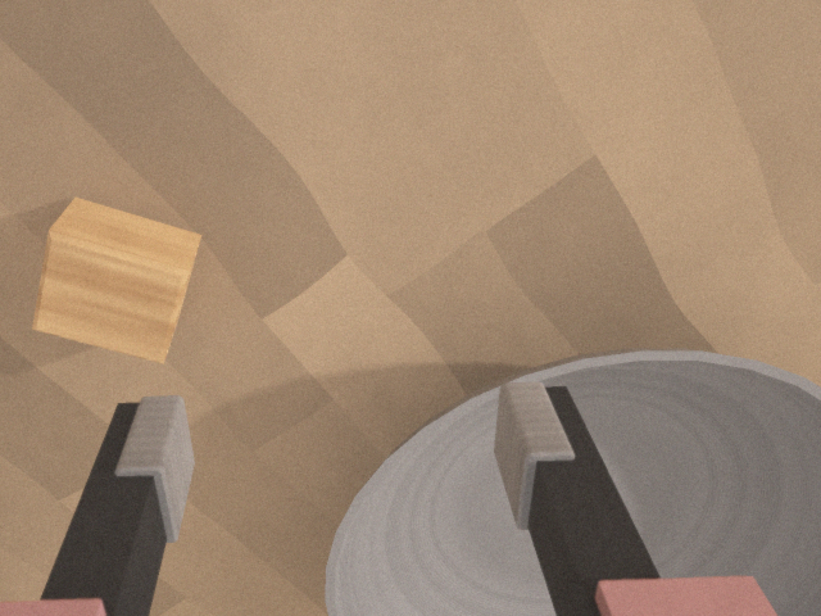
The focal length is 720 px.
The displacement from the fingertips to the bowl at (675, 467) in the end-effector frame is 11.8 cm right, 7.6 cm down and 6.9 cm forward.
In the wrist camera view, aligning the jaws with the block takes a move of 5.8 cm left and 1.0 cm up.
For alignment with the point at (593, 25), the direction of travel is right.
Distance from the claw tips to the point at (812, 395) is estimated at 13.5 cm.
Measured sideways from the fingers, the position of the point at (462, 275) is 3.8 cm right.
For the fingertips to be even with the block, the arm must advance 4.7 cm.
